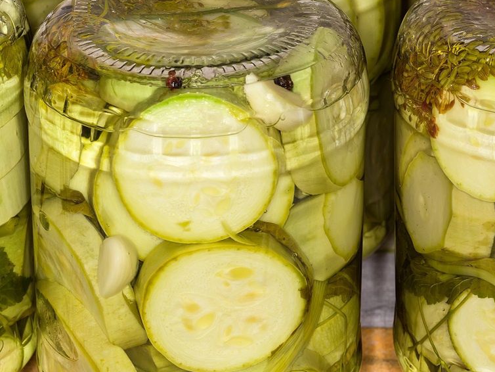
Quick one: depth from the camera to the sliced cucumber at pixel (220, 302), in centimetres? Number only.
50.9
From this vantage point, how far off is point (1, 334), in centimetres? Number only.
55.6
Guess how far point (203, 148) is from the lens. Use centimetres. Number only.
48.8
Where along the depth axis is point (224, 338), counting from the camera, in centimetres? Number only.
51.4
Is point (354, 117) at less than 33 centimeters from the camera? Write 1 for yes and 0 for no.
0
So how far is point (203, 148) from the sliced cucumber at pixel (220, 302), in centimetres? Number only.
5.0
